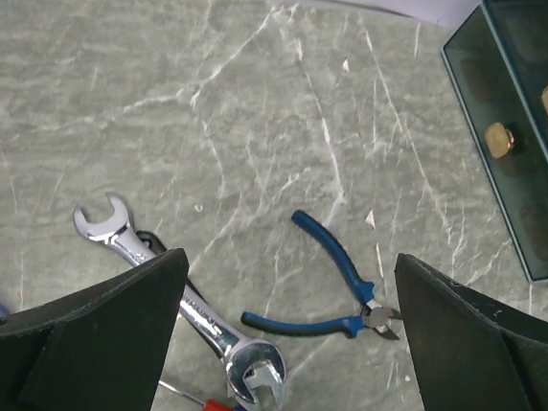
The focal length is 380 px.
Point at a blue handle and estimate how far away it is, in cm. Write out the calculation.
Location: (360, 287)
Opposite edges: (298, 210), (371, 299)
Apparent size = √((371 − 298)² + (299 − 210)²) = 115 px
Real size ≈ 11.0 cm
Depth = focal length × real size / apparent size = 380 × 11.0 / 115 = 36.3 cm
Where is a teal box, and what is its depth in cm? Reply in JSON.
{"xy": [529, 59], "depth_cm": 39.6}
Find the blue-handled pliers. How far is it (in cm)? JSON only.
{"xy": [376, 314], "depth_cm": 35.2}
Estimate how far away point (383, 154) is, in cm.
43.3
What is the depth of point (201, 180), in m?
0.361
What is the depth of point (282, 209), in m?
0.376
